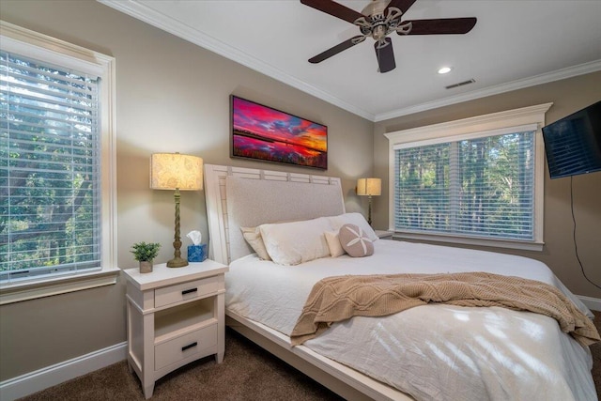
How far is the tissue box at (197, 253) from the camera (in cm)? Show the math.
Endpoints: (187, 253), (206, 253)
Physical size ~ 15.5 cm
Size in pixels = 206 - 187 = 19 px
Focal length ~ 260 px
Distance = focal length * physical size / size in pixels = 260 * 15.5 / 19 = 212.1 cm
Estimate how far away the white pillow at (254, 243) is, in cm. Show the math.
Endpoints: (240, 227), (271, 260)
Physical size ~ 40.3 cm
Size in pixels = sqrt((271 - 240)**2 + (260 - 227)**2) = 45 px
Distance = focal length * physical size / size in pixels = 260 * 40.3 / 45 = 232.8 cm
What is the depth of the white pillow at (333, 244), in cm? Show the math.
Endpoints: (330, 231), (338, 257)
Physical size ~ 24.7 cm
Size in pixels = sqrt((338 - 330)**2 + (257 - 231)**2) = 27 px
Distance = focal length * physical size / size in pixels = 260 * 24.7 / 27 = 237.9 cm
